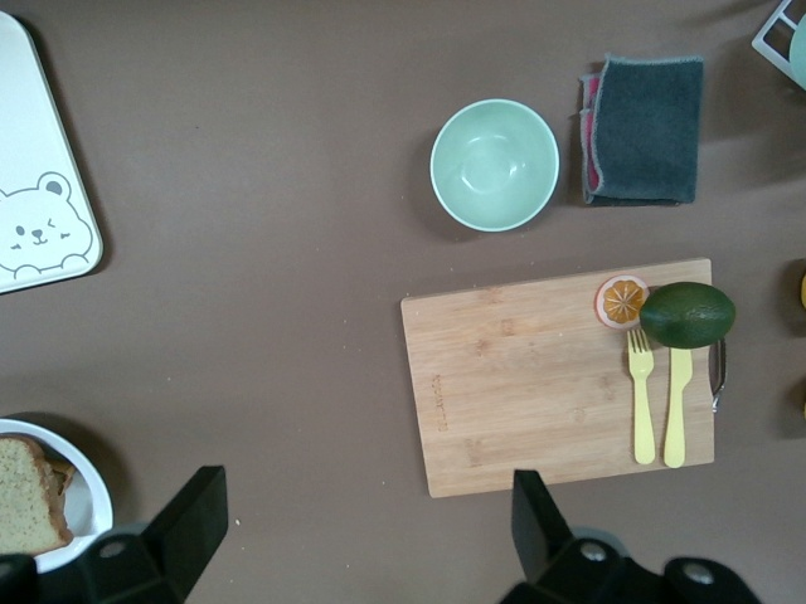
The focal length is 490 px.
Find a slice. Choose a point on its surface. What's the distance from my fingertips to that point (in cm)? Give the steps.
Where the fingertips would meet: pixel (373, 481), depth ≈ 16.4 cm
Slice: pixel (34, 529), depth ≈ 53.0 cm
Forward = object depth - fingertip depth = 53.0 - 16.4 = 36.6 cm
Right of the fingertips ≈ -39.6 cm
Down from the fingertips ≈ 18.7 cm
Total distance = sqrt(forward^2 + right^2 + down^2) = sqrt(36.6^2 + (-39.6)^2 + 18.7^2) = 57.1 cm
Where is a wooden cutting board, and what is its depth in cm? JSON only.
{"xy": [522, 383], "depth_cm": 53.7}
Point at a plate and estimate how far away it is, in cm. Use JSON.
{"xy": [88, 503], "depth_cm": 57.7}
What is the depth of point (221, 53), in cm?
49.0
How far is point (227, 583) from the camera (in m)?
0.61
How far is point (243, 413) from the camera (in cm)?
56.5
